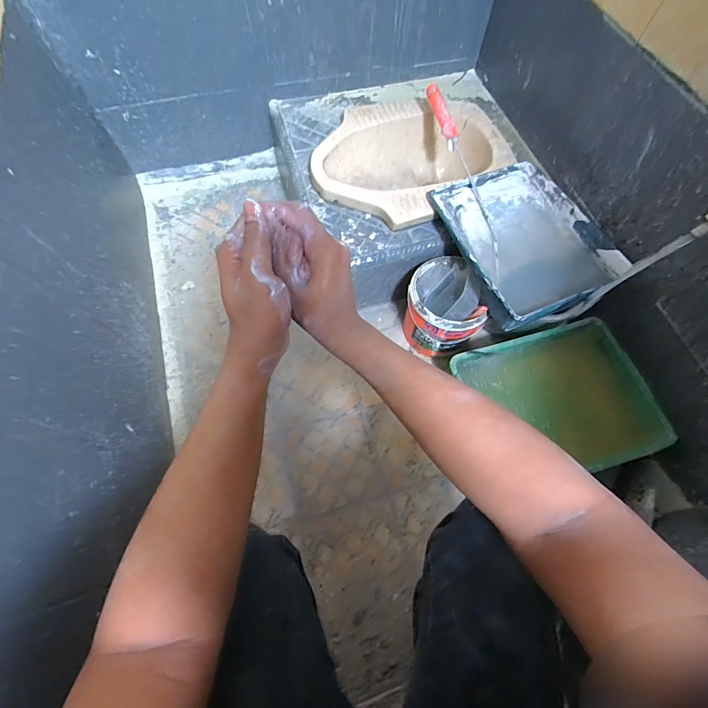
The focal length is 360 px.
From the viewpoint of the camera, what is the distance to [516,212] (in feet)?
2.613

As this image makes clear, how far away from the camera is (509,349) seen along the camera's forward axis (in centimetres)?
80.3

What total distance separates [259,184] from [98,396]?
0.859 m

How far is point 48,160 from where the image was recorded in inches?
24.54

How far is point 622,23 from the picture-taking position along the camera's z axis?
65.5 cm

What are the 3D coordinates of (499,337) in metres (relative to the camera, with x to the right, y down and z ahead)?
(0.383, -0.045, 0.938)

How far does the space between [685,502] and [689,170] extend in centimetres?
66.9

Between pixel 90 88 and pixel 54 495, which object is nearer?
pixel 54 495

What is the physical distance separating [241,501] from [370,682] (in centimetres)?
58.8

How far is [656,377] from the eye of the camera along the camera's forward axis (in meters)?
0.782

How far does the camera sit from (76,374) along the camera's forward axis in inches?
21.09

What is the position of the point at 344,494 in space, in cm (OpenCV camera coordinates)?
(-2.1, 31.5, 79.5)

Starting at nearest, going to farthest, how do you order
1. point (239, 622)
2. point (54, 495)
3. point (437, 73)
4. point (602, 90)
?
point (239, 622), point (54, 495), point (602, 90), point (437, 73)

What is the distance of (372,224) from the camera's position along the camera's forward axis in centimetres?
83.6

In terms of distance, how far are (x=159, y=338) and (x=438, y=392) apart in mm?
824

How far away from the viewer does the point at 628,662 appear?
0.733 ft

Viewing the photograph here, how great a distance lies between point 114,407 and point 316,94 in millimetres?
976

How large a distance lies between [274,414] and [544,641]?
27.01 inches

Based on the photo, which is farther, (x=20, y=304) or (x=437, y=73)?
(x=437, y=73)

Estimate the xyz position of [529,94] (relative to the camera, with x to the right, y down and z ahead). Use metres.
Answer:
(0.446, -0.658, 0.902)

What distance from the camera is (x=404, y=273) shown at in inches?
34.51

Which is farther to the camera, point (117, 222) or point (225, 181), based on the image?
point (225, 181)

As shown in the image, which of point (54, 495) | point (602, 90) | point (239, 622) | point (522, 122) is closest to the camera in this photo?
point (239, 622)
